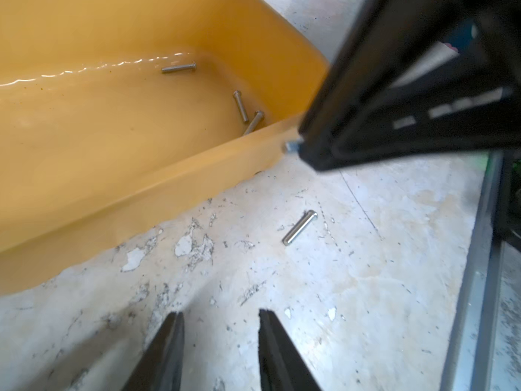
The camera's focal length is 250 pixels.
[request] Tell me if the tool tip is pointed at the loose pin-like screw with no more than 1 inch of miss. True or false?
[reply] False
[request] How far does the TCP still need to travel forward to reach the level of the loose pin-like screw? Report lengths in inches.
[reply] 3.1 inches
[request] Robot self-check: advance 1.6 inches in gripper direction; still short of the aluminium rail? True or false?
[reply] True
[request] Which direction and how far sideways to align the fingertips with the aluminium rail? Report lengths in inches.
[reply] Right: 8.0 inches
